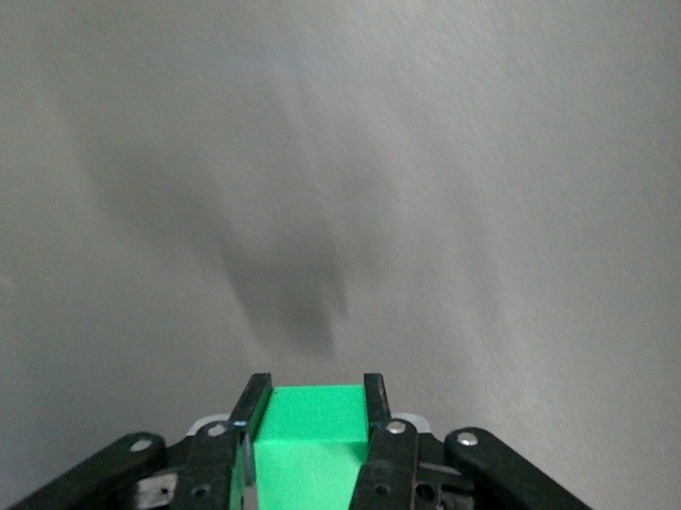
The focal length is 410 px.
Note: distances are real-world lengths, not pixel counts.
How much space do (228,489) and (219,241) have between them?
0.14 metres

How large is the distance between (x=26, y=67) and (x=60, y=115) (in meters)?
0.03

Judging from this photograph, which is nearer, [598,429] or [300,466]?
[300,466]

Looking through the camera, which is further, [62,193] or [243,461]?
[62,193]

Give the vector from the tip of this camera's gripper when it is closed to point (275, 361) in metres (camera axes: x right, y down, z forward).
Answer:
(-0.025, -0.009, 0.050)

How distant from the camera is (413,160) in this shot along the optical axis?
0.611ft

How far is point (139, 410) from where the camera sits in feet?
0.75

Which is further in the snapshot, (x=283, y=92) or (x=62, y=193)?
(x=62, y=193)

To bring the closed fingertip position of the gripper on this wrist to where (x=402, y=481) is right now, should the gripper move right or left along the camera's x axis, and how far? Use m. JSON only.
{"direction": "right", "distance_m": 0.023}

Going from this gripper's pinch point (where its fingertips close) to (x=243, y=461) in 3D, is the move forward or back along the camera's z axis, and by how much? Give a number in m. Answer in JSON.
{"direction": "back", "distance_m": 0.043}

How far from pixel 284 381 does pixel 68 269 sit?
0.423ft

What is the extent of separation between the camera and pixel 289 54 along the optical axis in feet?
0.60

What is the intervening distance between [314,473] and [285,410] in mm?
23

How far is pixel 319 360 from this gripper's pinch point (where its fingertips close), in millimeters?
48

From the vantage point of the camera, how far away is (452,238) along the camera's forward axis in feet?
0.63

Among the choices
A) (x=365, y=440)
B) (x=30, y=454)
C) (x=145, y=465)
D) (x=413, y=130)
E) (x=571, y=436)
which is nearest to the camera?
(x=145, y=465)

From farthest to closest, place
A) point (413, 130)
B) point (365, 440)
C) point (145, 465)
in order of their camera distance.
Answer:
point (413, 130)
point (365, 440)
point (145, 465)

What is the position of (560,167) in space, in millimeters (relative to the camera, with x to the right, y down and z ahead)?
(95, -41, 180)

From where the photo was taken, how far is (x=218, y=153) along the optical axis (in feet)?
0.64

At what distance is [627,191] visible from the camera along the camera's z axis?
0.18m

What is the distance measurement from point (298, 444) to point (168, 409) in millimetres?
134

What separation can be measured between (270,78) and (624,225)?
0.562 ft

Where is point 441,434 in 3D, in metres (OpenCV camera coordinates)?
(0.050, 0.090, 0.213)

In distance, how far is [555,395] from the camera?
202mm

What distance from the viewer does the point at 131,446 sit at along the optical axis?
0.353 ft

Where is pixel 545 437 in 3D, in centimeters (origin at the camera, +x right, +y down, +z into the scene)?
(10.2, 9.0, 20.7)

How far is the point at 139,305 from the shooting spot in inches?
8.51
